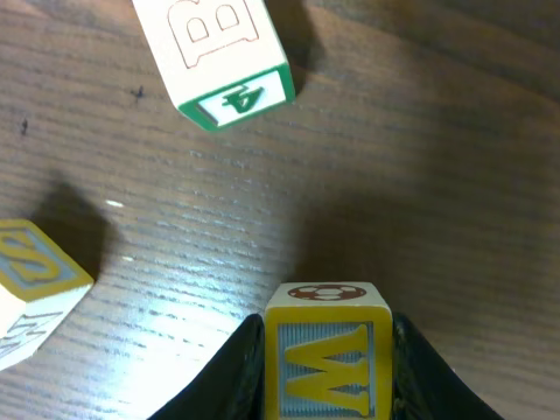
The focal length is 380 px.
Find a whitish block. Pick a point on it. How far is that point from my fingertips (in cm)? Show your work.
Where the fingertips would meet: at (319, 347), depth ≈ 9.5 cm
Whitish block: at (19, 284), depth ≈ 9.2 cm
Ahead = object depth − fingertip depth = 9.2 − 9.5 = -0.3 cm
Right of the fingertips ≈ -7.4 cm
Down from the fingertips ≈ -1.6 cm
Straight-line distance = √(ahead² + right² + down²) = √((-0.3)² + (-7.4)² + (-1.6)²) = 7.6 cm
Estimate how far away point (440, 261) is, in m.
0.117
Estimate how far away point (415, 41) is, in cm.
11.9
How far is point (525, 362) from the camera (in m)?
0.116
